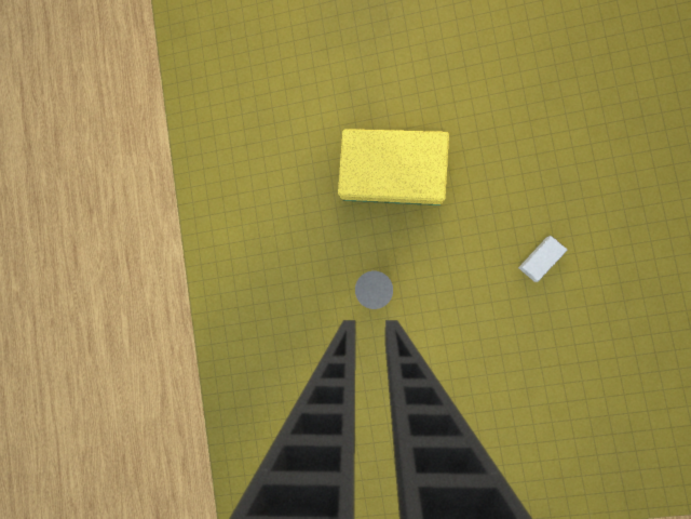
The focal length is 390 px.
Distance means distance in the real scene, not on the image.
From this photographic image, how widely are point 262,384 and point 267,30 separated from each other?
40.4cm

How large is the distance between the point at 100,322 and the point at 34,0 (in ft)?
3.794

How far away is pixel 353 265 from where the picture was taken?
429 mm

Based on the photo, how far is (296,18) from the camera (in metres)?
0.453

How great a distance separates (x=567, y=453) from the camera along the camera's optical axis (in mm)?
393

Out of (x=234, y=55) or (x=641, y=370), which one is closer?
(x=641, y=370)

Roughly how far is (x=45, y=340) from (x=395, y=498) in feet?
4.489

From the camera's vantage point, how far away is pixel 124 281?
127.6 centimetres

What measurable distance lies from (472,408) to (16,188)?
161.5 centimetres

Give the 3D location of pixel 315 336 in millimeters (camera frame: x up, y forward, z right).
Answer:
(-84, 429, -32)

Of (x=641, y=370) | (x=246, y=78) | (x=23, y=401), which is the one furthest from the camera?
(x=23, y=401)

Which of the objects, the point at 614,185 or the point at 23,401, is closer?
the point at 614,185

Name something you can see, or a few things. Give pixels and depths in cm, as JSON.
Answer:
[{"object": "sponge", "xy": [393, 167], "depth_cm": 40.3}, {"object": "block", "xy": [542, 258], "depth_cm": 39.4}, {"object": "cylinder", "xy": [374, 290], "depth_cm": 35.3}]

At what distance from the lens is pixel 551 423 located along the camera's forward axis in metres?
0.397

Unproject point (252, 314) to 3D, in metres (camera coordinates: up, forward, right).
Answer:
(-0.061, 0.439, -0.105)

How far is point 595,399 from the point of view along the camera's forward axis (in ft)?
1.290

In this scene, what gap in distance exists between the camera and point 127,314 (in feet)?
4.160

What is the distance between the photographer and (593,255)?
40.1 centimetres
